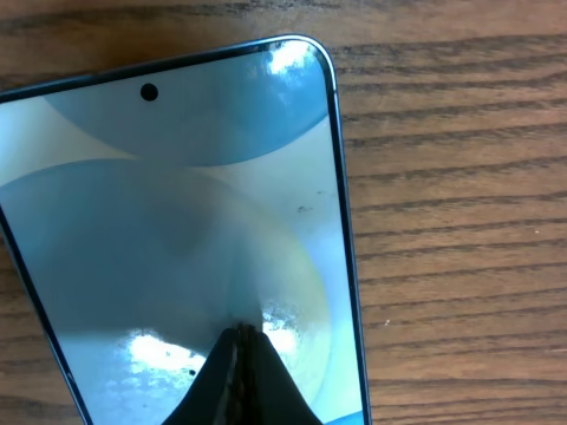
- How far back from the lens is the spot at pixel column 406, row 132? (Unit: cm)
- 9.8 cm
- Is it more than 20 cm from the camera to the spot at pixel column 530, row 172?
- no
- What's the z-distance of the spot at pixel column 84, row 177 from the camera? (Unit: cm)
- 7.5 cm
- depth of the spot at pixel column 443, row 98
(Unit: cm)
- 9.8 cm
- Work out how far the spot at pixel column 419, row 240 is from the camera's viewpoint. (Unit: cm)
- 10.9 cm
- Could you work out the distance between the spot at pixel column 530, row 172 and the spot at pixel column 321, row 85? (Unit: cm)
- 6.9 cm
